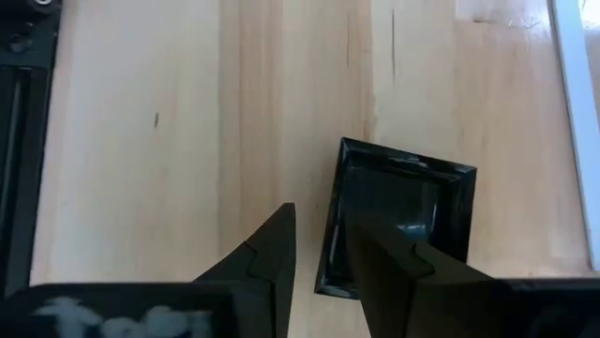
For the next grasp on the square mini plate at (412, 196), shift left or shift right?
right
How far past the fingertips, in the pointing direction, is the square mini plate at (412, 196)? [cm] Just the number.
2.3
